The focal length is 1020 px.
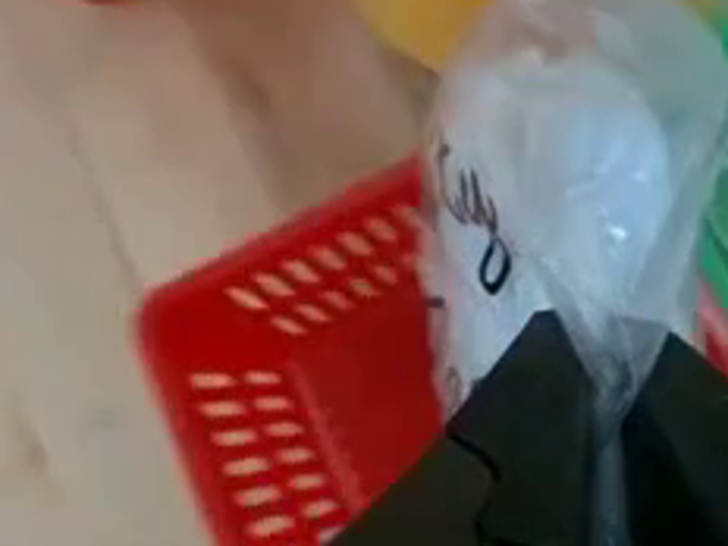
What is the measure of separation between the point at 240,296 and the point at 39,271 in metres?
0.090

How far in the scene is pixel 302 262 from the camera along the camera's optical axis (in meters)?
0.238

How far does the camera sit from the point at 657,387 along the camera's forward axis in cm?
8.3

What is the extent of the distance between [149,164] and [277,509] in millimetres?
110

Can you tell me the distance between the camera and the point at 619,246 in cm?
10.5

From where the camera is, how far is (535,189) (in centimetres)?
10.9

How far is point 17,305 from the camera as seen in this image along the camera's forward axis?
30.2 cm

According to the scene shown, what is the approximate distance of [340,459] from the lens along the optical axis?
27.3 cm

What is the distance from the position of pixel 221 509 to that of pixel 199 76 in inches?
5.19

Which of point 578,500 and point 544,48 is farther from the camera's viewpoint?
point 544,48

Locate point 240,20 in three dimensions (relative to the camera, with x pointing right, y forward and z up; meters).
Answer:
(-0.036, 0.299, 0.074)

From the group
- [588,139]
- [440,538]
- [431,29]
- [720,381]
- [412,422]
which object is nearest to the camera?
[440,538]

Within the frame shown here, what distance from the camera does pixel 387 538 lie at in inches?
2.47

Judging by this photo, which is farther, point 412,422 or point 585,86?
point 412,422

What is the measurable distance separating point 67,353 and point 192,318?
76mm

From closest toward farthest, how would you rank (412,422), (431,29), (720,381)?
(720,381) < (431,29) < (412,422)

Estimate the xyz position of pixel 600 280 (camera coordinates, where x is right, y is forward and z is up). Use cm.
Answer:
(2.5, 10.4, -0.1)

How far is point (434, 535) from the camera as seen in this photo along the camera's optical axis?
0.206ft

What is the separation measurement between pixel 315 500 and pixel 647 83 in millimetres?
170

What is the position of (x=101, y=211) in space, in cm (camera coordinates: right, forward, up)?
(-7.3, 30.0, 1.8)

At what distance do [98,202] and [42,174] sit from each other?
2.0 cm

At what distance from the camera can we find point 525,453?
2.85 inches

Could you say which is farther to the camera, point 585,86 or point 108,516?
point 108,516
